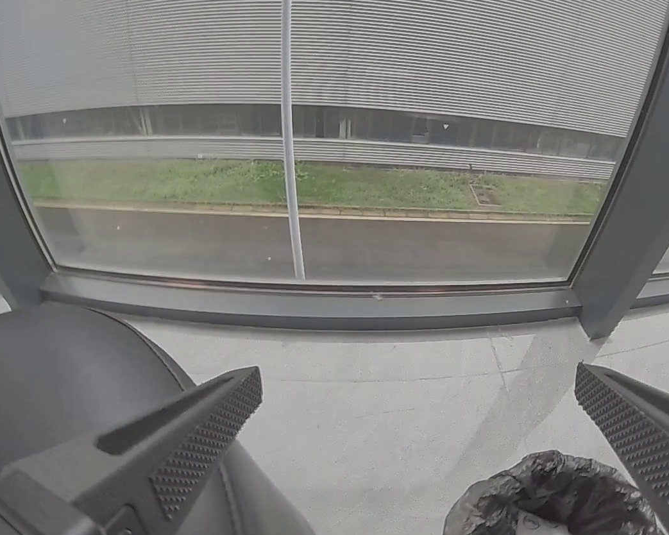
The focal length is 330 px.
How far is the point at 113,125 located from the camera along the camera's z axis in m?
0.533

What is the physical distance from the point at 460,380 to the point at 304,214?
44.1 cm

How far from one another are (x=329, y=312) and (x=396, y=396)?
21.2cm

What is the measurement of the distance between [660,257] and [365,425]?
650mm

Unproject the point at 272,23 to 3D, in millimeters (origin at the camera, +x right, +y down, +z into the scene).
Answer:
(-108, -346, 412)

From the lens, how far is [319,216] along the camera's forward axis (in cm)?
63.3

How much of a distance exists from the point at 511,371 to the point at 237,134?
68.7cm

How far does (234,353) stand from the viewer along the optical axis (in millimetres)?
688

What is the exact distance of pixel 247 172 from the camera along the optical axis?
22.86 inches

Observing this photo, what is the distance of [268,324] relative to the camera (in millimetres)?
719

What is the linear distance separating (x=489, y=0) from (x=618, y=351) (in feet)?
2.607

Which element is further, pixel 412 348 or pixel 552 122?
pixel 412 348

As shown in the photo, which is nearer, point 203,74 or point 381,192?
point 203,74

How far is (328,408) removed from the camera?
601 millimetres

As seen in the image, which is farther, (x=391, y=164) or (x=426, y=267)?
(x=426, y=267)

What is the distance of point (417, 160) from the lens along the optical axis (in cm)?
54.2

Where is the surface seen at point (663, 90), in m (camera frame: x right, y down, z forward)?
(0.593, -0.309, 0.360)

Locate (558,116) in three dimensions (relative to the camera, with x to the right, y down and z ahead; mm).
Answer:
(390, -260, 456)

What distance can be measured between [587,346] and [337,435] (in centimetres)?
57.9

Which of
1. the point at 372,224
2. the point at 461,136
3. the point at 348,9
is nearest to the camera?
the point at 348,9

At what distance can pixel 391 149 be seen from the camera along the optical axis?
20.97 inches

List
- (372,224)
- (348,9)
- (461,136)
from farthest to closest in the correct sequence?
(372,224), (461,136), (348,9)

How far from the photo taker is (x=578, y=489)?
0.284 metres
